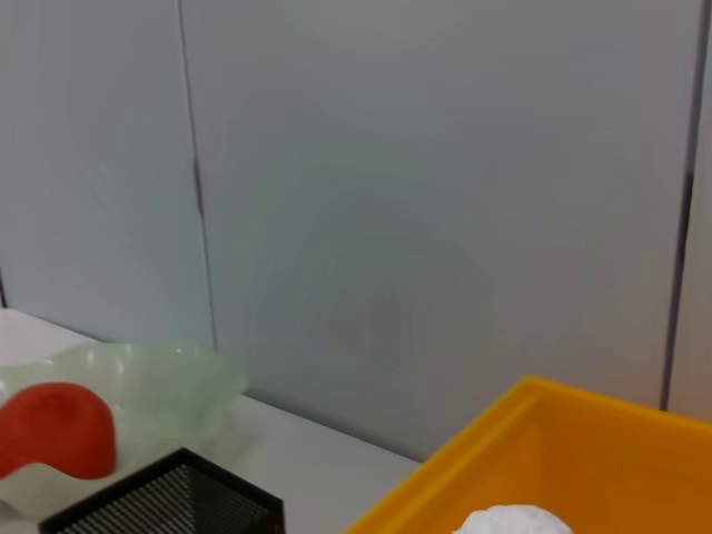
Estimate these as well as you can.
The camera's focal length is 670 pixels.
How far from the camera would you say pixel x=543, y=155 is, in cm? 40.0 centimetres
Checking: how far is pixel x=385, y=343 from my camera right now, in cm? 50.8 centimetres
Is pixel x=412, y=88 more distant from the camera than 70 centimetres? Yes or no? No
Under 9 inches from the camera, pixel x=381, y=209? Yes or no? No
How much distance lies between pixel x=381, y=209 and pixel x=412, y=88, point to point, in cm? 8.7 centimetres
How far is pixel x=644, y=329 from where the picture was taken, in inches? 15.4 inches
